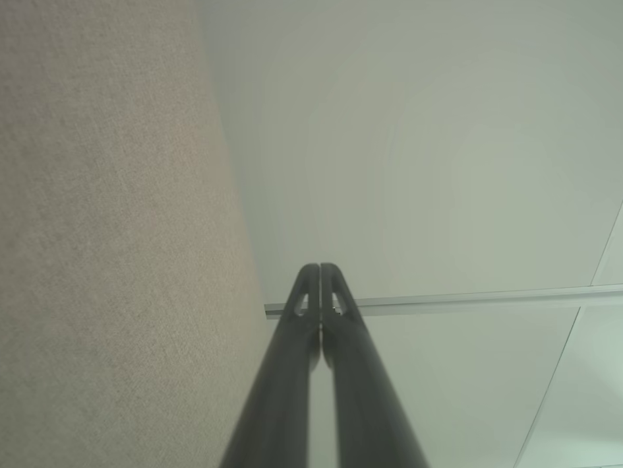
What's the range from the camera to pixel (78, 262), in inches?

about 6.5 in

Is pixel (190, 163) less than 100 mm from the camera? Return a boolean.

false

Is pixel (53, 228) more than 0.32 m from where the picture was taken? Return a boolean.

false

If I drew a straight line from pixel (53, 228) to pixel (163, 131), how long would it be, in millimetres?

about 131 mm

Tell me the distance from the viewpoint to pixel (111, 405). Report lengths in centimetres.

about 17.8 cm

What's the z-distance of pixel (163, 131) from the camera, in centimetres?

about 26.0 cm

